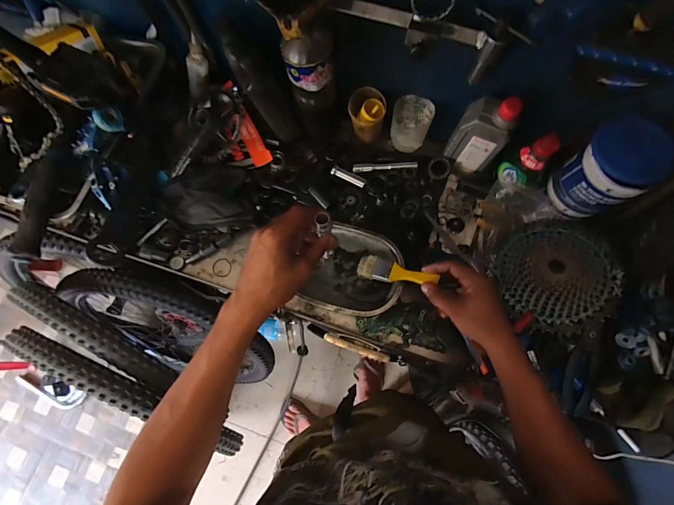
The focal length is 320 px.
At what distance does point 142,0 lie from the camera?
56.7cm

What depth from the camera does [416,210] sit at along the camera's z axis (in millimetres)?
631

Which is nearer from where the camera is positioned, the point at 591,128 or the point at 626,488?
the point at 591,128

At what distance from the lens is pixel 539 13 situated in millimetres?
339

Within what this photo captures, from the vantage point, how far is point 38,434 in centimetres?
134.2

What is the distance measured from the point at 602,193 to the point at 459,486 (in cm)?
44.3

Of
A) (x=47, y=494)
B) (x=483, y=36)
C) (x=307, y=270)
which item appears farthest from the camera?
(x=47, y=494)

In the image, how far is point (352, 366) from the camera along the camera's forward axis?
134.3cm

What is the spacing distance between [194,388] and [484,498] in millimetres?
281

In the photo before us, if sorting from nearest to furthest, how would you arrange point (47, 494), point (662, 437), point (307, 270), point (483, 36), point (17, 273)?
point (307, 270)
point (483, 36)
point (662, 437)
point (17, 273)
point (47, 494)

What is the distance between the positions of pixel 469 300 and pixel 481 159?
0.28 metres

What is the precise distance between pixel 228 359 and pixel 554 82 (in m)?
0.57

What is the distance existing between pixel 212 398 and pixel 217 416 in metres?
0.03

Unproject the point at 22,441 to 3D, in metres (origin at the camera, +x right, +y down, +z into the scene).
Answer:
(-1.296, 0.779, 1.334)

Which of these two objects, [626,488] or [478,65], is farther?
[626,488]

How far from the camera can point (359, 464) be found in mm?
337

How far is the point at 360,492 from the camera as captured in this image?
0.30 meters

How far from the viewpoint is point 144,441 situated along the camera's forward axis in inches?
12.43

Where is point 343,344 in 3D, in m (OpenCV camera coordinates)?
(0.014, 0.189, 0.667)

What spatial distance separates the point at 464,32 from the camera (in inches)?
16.71

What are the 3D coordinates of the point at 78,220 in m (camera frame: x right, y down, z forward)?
(-0.513, -0.064, 0.643)

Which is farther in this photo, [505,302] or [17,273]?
[17,273]

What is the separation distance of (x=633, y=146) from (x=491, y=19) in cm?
25.4
